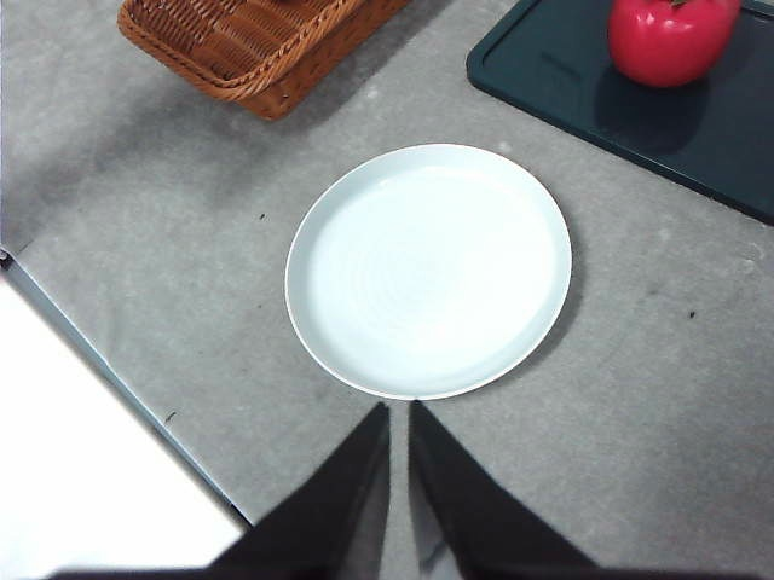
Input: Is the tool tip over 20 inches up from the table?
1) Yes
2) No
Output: 2)
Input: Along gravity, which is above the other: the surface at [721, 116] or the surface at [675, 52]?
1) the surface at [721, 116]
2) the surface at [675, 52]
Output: 2)
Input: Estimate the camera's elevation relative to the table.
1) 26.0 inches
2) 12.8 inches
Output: 2)
